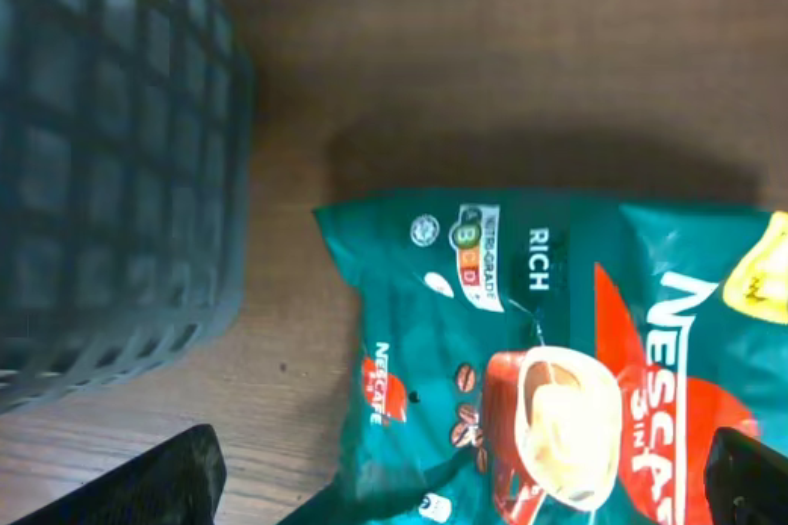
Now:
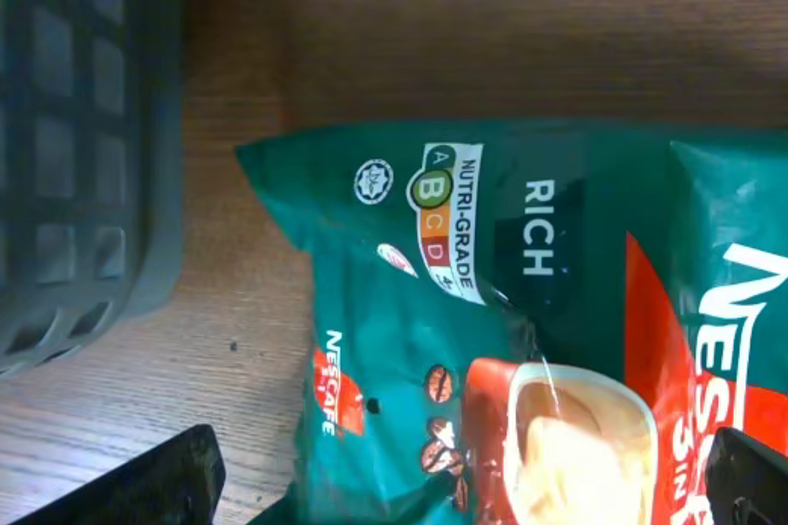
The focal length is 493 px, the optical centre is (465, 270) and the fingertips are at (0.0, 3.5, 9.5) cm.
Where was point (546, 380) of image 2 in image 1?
[545, 358]
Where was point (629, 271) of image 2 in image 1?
[599, 289]
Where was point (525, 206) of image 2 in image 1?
[530, 246]
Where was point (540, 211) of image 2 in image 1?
[539, 249]
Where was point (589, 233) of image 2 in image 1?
[571, 263]
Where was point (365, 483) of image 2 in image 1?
[405, 459]
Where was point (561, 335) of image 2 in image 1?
[554, 330]
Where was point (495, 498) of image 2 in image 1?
[509, 455]
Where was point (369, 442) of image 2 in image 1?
[410, 426]
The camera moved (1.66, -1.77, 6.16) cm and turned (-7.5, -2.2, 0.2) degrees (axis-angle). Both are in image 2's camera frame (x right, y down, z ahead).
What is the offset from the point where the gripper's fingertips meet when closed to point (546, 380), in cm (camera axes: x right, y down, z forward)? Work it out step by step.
Match in image 1: (545, 358)
Lens distortion: small
Without the rotation = (545, 358) rotated by (7.5, 2.2, -0.2) degrees = (563, 293)
Disparity in y = 293 - 380 = -87 px
Pixels from centre = 293 - 270 = 23 px
Depth = (focal length * move down - pixels from centre * move ahead) / disparity = (493 * (-1.77) - 23 * 6.16) / (-87) = (-872.61 - 141.68) / (-87) = -1014.29 / (-87) = 11.7 cm
Right of the camera = (x - centre x) * depth / focal length = (546 - 465) * 11.7 / 493 = 1.9 cm
Down from the camera = (y - centre y) * depth / focal length = (380 - 270) * 11.7 / 493 = 2.6 cm
From the fingertips = (right, down, depth) - fingertips = (1.9, 2.6, 11.7) - (0.0, 3.5, 9.5) = (1.9, -0.9, 2.2) cm
Between the fingers? no
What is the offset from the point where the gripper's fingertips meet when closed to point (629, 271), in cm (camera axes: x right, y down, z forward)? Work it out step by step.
Match in image 1: (599, 289)
Lens distortion: small
Without the rotation = (599, 289) rotated by (7.5, 2.2, -0.2) degrees = (620, 224)
Disparity in y = 224 - 271 = -47 px
Pixels from centre = 224 - 270 = -46 px
Depth = (focal length * move down - pixels from centre * move ahead) / disparity = (493 * (-1.77) - (-46) * 6.16) / (-47) = (-872.61 - (-283.36)) / (-47) = -589.25 / (-47) = 12.5 cm
Right of the camera = (x - centre x) * depth / focal length = (629 - 465) * 12.5 / 493 = 4.2 cm
Down from the camera = (y - centre y) * depth / focal length = (271 - 270) * 12.5 / 493 = 0.0 cm
From the fingertips = (right, down, depth) - fingertips = (4.2, 0.0, 12.5) - (0.0, 3.5, 9.5) = (4.2, -3.5, 3.0) cm
Between the fingers? no
